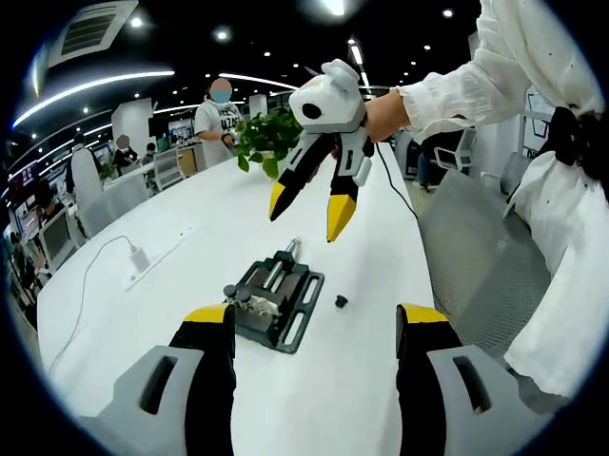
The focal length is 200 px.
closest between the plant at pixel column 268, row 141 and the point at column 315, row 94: The point at column 315, row 94
